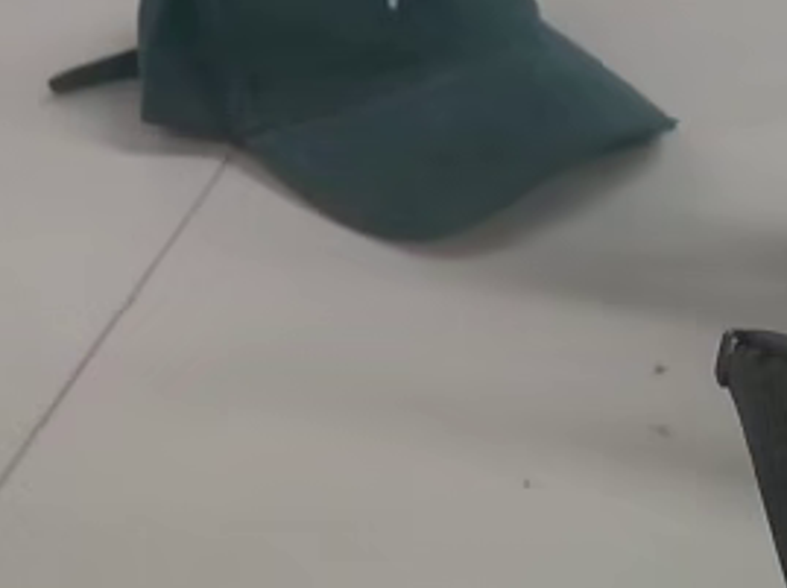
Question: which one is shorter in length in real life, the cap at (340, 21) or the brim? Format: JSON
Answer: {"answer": "brim"}

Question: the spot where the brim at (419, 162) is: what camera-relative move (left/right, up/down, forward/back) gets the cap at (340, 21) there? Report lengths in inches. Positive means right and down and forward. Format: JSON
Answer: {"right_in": 1.1, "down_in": 2.4, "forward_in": -1.0}

